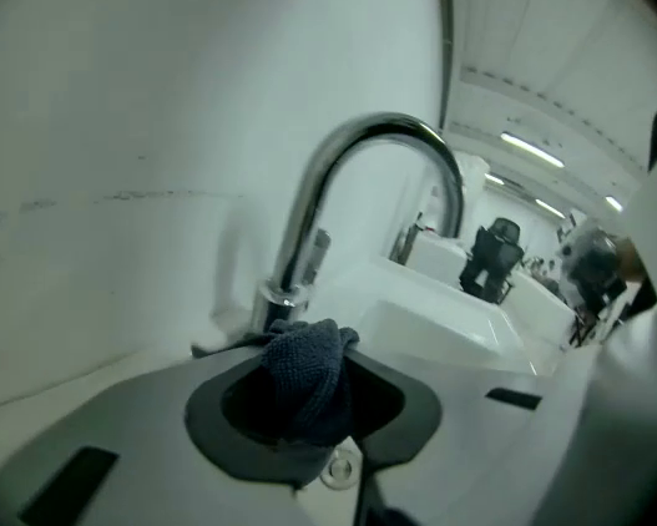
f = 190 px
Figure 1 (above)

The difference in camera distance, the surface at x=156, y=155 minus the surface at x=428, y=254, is -0.841 meters.
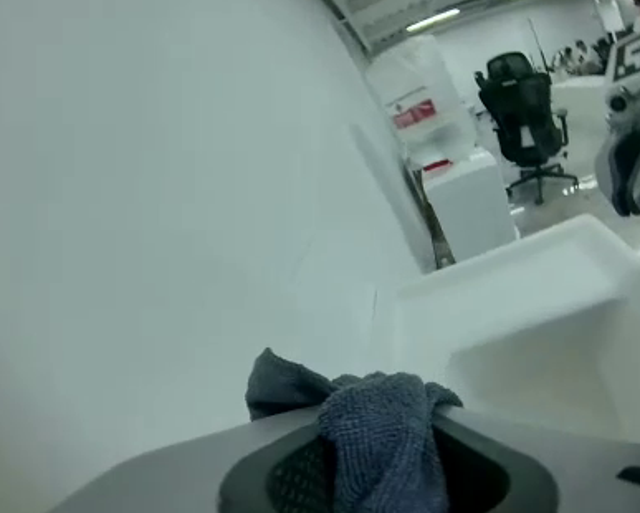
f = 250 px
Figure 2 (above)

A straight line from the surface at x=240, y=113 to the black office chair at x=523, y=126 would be 1.948 meters long.
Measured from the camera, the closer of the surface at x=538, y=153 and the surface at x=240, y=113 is the surface at x=240, y=113.
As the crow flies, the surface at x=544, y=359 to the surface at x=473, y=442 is 0.426 meters.
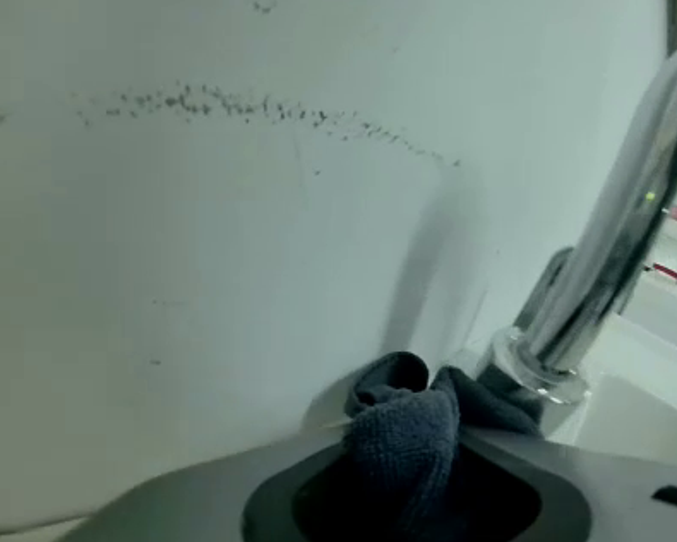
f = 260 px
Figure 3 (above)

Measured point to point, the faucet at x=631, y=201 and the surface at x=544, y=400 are 0.074 meters apart.
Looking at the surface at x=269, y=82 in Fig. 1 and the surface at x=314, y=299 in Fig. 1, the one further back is the surface at x=314, y=299 in Fig. 1.
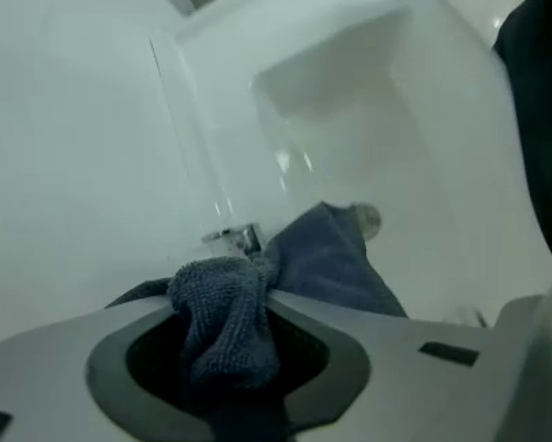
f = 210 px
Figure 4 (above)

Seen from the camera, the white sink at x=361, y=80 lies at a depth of 0.359 meters.
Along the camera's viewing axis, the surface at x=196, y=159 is 0.294 meters out.
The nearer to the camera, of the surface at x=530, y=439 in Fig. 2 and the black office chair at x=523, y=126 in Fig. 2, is the surface at x=530, y=439 in Fig. 2.
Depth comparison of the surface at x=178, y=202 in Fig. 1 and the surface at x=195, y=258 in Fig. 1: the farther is the surface at x=195, y=258 in Fig. 1.
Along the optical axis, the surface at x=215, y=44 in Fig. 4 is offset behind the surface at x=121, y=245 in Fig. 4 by 0.140 meters.
